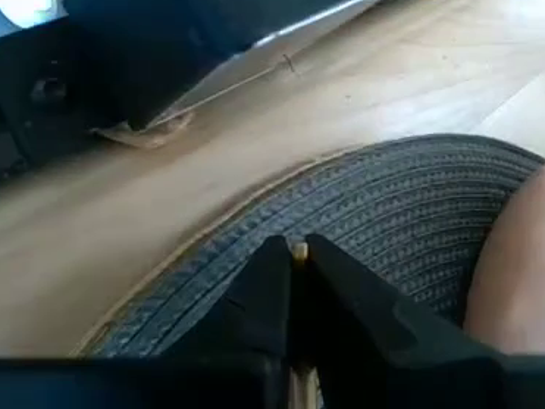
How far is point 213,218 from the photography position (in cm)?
11.1

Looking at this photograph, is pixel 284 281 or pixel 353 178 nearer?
pixel 284 281

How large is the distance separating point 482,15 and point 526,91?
38mm

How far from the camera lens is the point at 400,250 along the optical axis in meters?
0.139

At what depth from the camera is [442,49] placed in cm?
16.7

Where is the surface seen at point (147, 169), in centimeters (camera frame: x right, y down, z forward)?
(-2.8, -0.8, 10.3)

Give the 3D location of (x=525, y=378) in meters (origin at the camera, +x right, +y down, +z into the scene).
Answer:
(0.018, 0.012, 0.035)

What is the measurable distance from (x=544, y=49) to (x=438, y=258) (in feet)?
0.408

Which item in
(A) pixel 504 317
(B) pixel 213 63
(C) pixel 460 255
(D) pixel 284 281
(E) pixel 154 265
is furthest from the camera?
(C) pixel 460 255

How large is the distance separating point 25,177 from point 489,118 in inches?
6.35

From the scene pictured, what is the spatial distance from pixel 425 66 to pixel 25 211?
0.429ft

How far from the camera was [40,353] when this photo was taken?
89mm

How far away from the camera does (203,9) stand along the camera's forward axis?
0.182ft

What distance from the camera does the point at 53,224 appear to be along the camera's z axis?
0.091 meters

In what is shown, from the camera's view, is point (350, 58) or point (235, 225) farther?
point (350, 58)

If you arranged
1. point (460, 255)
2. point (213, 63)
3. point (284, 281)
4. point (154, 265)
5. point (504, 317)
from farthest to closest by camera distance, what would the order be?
point (460, 255)
point (504, 317)
point (154, 265)
point (284, 281)
point (213, 63)

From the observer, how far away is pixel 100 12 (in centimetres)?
7.2

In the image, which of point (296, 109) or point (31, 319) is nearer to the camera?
point (31, 319)

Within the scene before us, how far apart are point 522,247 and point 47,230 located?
118 mm

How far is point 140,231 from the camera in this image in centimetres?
10.1

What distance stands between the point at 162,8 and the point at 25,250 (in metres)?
0.055

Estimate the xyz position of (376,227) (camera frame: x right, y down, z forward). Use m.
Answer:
(0.029, 0.006, 0.134)

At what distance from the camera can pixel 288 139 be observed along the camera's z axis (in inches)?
4.90
